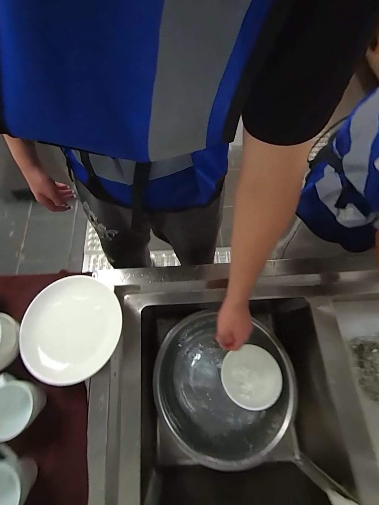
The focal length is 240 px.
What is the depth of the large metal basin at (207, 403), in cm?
65.1
